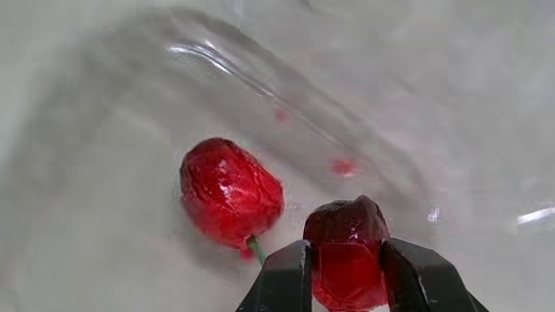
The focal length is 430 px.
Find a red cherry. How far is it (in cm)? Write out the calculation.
Pixel: (230, 195)
Opposite edges: (183, 159), (270, 227)
Span in the image = √((270 − 183)² + (227 − 159)²) = 110 px
Physical span ≈ 3.2 cm
Depth = focal length × physical span ÷ span in the image = 430 × 3.2 ÷ 110 = 12.5 cm
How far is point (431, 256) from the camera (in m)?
0.085
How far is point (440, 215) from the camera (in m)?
0.158
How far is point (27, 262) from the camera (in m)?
0.132
